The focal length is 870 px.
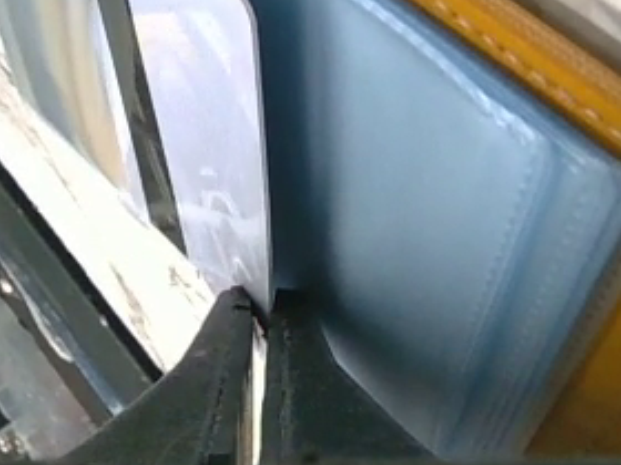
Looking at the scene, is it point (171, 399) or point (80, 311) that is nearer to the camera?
point (171, 399)

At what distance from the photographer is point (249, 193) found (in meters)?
0.123

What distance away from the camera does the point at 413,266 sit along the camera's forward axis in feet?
0.359

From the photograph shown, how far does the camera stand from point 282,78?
0.109 meters

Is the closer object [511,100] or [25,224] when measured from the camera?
[511,100]

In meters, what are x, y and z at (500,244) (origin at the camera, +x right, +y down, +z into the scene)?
(0.020, 0.001, 0.095)

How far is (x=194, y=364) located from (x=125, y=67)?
2.12 inches

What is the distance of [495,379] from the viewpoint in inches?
4.26

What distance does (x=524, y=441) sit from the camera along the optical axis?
113 millimetres

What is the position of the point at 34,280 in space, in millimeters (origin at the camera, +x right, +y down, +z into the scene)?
(-114, 19, 359)

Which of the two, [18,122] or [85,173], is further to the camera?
[18,122]

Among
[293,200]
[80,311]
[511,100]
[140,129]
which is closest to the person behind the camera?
[511,100]

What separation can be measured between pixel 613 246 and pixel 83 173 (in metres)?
0.173

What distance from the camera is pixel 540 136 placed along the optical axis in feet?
0.269

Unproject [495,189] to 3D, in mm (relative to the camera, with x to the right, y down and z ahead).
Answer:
(19, -5, 90)

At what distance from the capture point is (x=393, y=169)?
10.2cm

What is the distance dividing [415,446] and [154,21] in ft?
0.231

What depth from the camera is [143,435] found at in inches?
3.40

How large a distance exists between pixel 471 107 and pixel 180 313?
6.06 inches

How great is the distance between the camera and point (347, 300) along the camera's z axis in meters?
0.127

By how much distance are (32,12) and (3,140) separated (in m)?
0.134

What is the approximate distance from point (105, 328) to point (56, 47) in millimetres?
175

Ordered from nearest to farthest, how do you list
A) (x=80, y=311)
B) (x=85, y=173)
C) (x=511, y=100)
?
(x=511, y=100)
(x=85, y=173)
(x=80, y=311)
